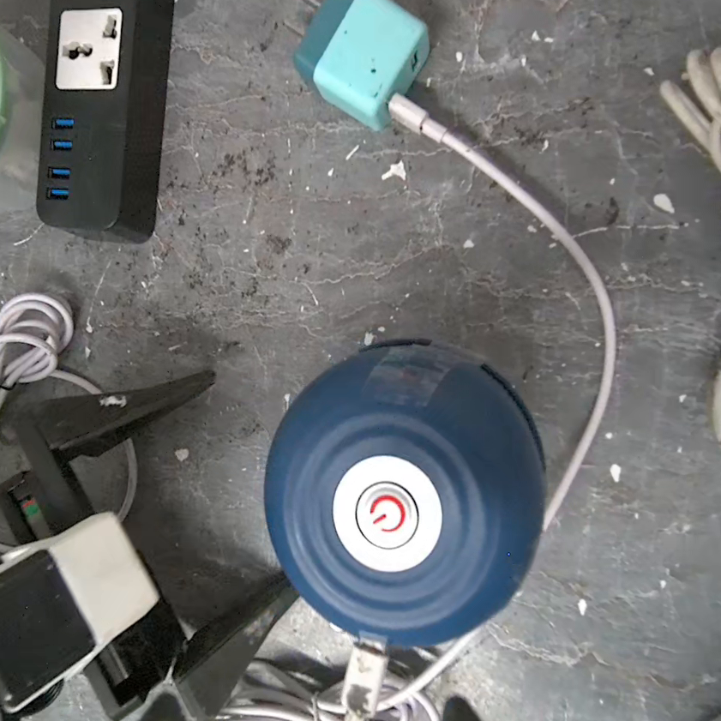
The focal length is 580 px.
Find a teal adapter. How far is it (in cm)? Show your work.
Pixel: (361, 54)
Endpoints: (310, 22), (413, 82)
Span in the image = √((413 − 310)² + (82 − 22)²) = 119 px
Real span ≈ 5.0 cm
Depth = focal length × real span / span in the image = 580 × 5.0 / 119 = 24.4 cm
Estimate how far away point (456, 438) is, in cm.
15.2
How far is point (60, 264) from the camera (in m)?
0.319
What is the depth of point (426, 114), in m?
0.246
